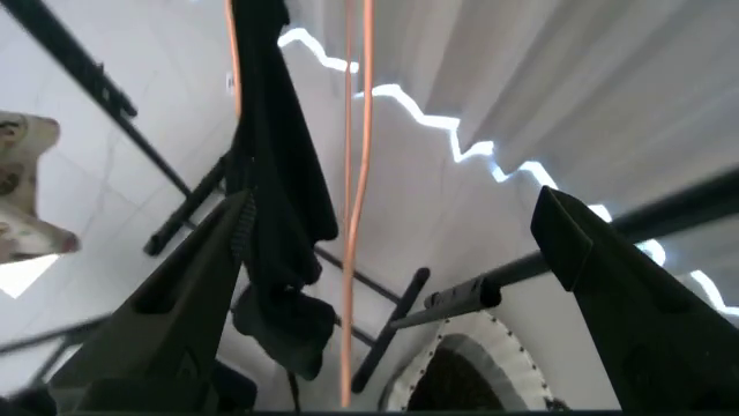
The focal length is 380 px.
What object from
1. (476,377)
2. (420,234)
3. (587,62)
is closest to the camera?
(587,62)

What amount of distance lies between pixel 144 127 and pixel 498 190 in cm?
121.9

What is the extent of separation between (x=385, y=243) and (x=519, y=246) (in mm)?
452

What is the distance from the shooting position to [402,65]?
3.926ft

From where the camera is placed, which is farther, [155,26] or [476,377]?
[155,26]

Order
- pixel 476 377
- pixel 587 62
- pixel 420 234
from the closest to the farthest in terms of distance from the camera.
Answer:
pixel 587 62 → pixel 476 377 → pixel 420 234

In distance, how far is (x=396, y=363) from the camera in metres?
1.093

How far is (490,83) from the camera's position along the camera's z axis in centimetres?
107.7

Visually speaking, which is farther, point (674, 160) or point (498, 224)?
point (498, 224)

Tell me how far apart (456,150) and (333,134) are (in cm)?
43.9

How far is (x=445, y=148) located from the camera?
1.313 metres

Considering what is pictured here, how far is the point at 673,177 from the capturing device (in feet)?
3.054

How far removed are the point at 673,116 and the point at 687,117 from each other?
2.4 centimetres

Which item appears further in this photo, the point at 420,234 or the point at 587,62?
the point at 420,234

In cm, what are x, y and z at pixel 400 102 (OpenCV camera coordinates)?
(11.7, -37.7, 133.6)

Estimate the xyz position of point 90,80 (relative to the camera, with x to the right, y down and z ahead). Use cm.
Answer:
(-47.7, -21.9, 63.2)

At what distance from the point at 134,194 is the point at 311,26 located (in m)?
0.814

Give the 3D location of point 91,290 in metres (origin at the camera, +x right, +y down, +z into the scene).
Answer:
(-0.794, 0.239, 1.057)

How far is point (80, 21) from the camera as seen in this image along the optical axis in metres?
1.326

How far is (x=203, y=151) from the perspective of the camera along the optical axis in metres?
1.232

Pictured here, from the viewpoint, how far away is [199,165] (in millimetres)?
1217

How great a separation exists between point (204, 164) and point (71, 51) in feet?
2.168

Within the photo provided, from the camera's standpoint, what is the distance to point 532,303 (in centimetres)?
118.9
